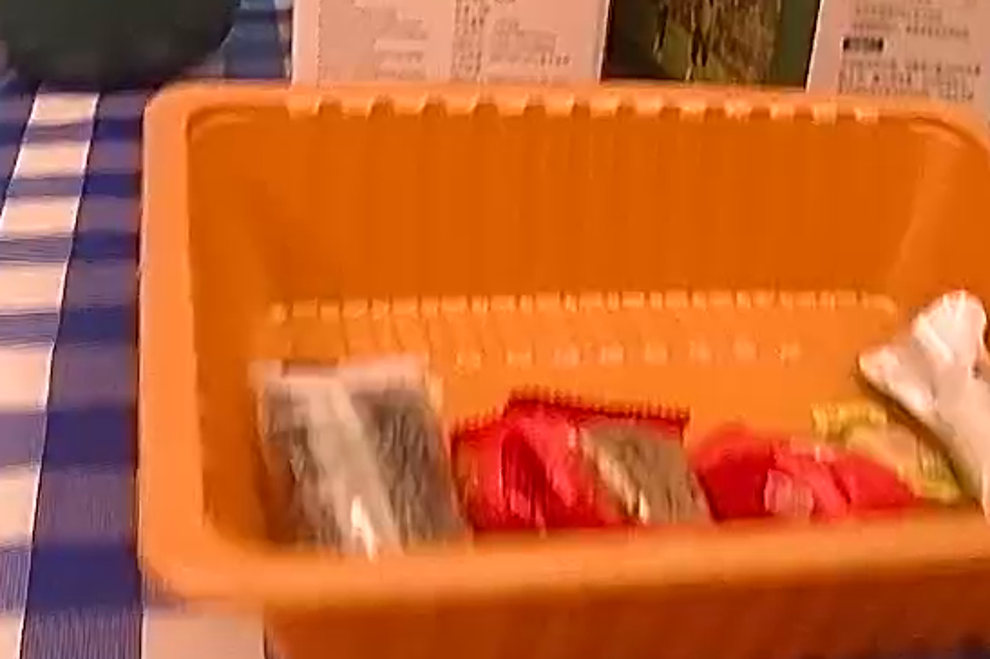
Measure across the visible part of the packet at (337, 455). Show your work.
True size ≈ 4.1 cm
Edges: (271, 468), (442, 436)
Size in the image = √((442 - 271)² + (468 - 436)²) = 174 px
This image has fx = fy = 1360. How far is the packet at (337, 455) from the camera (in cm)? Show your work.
Depth = focal length × true size / size in the image = 1360 × 4.1 / 174 = 32.0 cm
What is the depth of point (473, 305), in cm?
42.4
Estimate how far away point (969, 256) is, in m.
0.416
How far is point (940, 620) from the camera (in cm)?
30.5
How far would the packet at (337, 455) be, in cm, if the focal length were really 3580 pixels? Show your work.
Depth = focal length × true size / size in the image = 3580 × 4.1 / 174 = 84.4 cm
